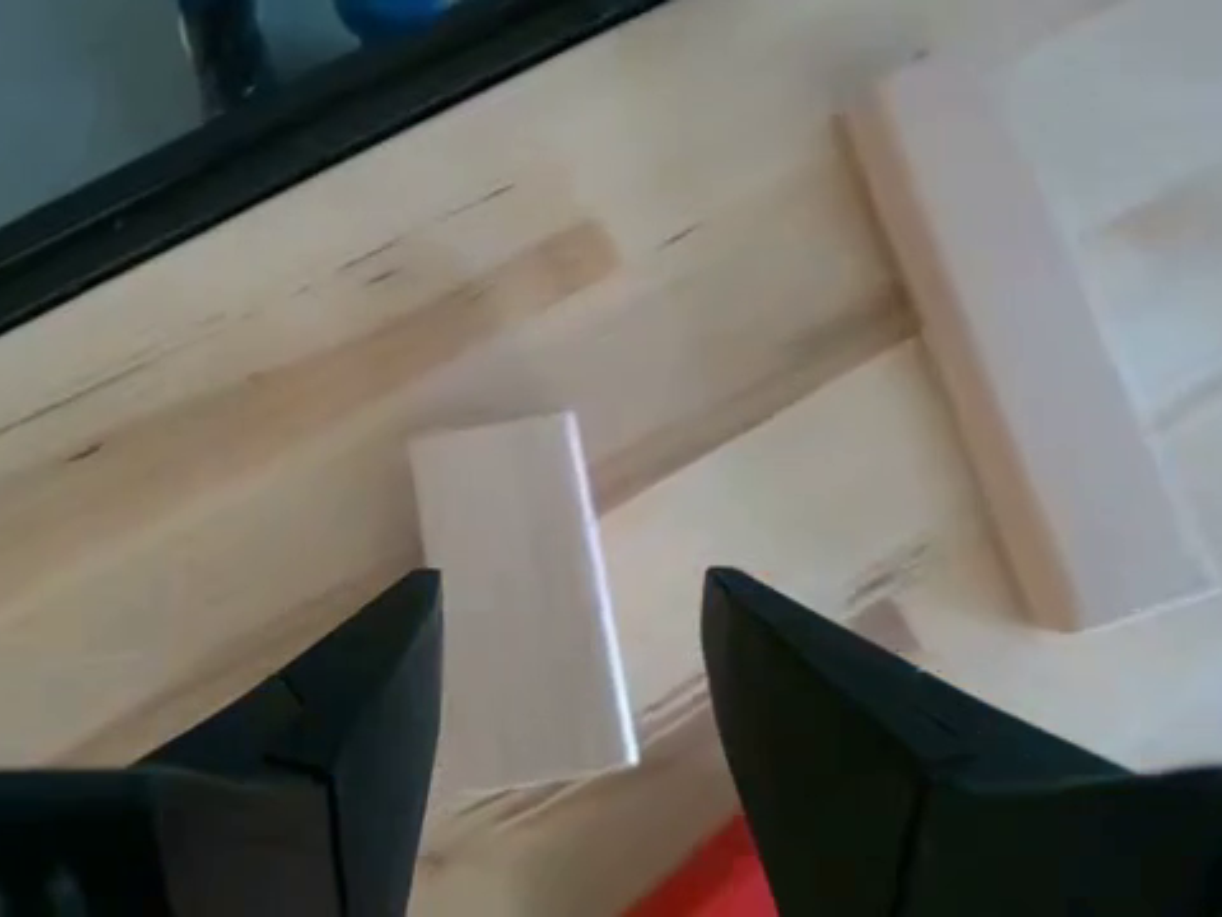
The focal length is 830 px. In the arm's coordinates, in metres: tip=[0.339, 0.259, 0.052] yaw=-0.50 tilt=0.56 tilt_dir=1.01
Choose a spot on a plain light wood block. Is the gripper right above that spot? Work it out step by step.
Plain light wood block: at (535, 709)
Where the gripper would land: (556, 606)
Error right in the image ~ -0.004 m
Error up in the image ~ -0.018 m
Image right, in the arm's axes = (cos(yaw), sin(yaw)) = (cos(-0.50), sin(-0.50)) = (0.878, -0.479)
Image up, in the arm's axes = (-sin(yaw), cos(yaw)) = (0.479, 0.878)
Move = error right * image right + error up * image up = -0.004 * (0.878, -0.479) + (-0.018) * (0.479, 0.878) = (-0.012, -0.014) m
Target = tip + move = (0.339, 0.259) + (-0.012, -0.014) = (0.327, 0.245) m
Distance to move = sqrt((-0.012)**2 + (-0.014)**2) = 0.018 m
Lined up (within 0.02 m)? 0.018 < 0.02, so yes
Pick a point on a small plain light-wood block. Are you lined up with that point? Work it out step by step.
Small plain light-wood block: at (1108, 561)
Where the gripper would land: (556, 606)
Error right in the image ~ 0.107 m
Error up in the image ~ 0.008 m
Image right, in the arm's axes = (cos(yaw), sin(yaw)) = (cos(-0.50), sin(-0.50)) = (0.878, -0.479)
Image up, in the arm's axes = (-sin(yaw), cos(yaw)) = (0.479, 0.878)
Move = error right * image right + error up * image up = 0.107 * (0.878, -0.479) + 0.008 * (0.479, 0.878) = (0.098, -0.044) m
Target = tip + move = (0.339, 0.259) + (0.098, -0.044) = (0.437, 0.215) m
Distance to move = sqrt(0.098**2 + (-0.044)**2) = 0.107 m
Lined up (within 0.02 m)? 0.107 >= 0.02, so no
